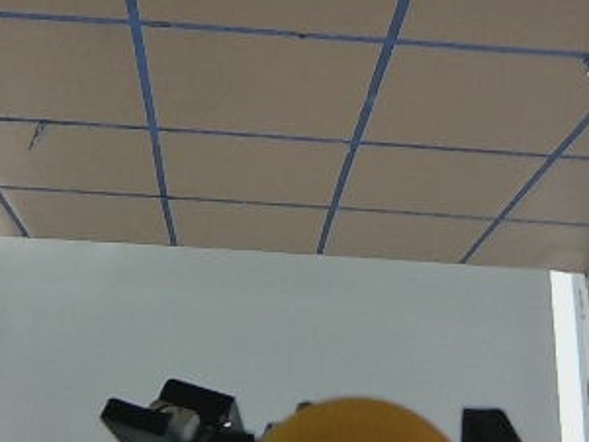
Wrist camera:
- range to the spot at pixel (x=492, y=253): 1.5 metres.
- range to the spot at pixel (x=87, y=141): 1.1 metres.
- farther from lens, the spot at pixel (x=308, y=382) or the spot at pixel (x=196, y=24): The spot at pixel (x=308, y=382).
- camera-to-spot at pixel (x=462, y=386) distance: 2.6 metres.
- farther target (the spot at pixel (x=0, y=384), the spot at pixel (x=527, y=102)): The spot at pixel (x=0, y=384).
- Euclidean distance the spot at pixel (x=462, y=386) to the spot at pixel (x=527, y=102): 1.8 metres.
